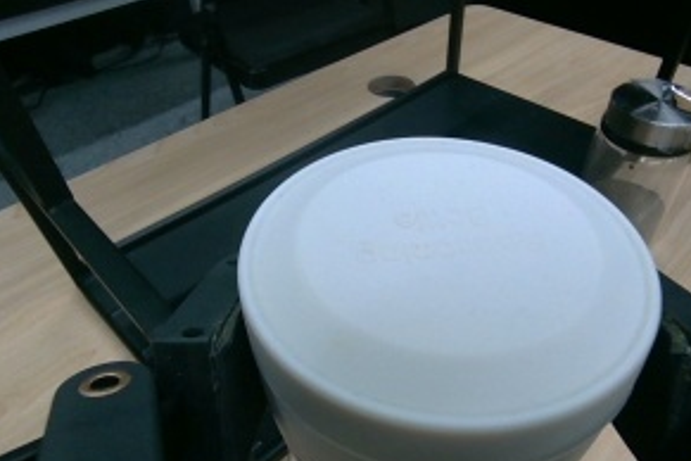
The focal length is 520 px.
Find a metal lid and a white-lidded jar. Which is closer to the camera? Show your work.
Metal lid: at (658, 115), depth ≈ 31.2 cm
White-lidded jar: at (447, 279), depth ≈ 8.0 cm
Depths: 8.0 < 31.2
Closer: white-lidded jar
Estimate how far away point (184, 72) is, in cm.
228.9
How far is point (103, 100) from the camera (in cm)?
211.0
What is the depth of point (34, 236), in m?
0.42
